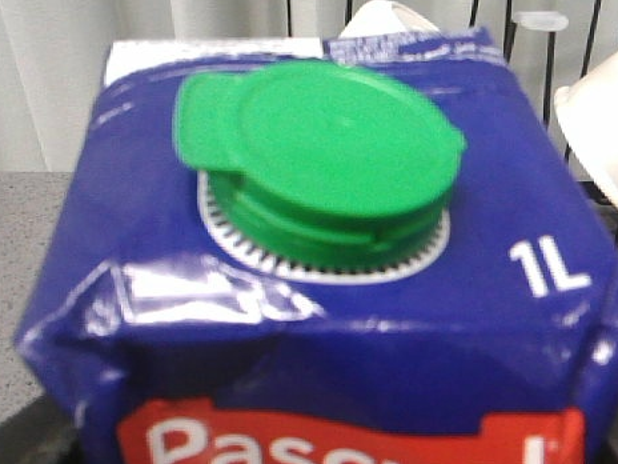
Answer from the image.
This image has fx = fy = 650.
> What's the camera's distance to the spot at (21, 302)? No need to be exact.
39 cm
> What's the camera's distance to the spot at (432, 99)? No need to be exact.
9 cm
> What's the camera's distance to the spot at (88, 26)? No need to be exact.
48 cm
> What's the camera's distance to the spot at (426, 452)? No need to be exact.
7 cm
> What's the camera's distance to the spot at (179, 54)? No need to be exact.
10 cm
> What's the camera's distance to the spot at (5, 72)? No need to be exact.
50 cm
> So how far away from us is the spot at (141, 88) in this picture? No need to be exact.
9 cm
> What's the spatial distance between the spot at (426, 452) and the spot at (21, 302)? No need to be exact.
37 cm
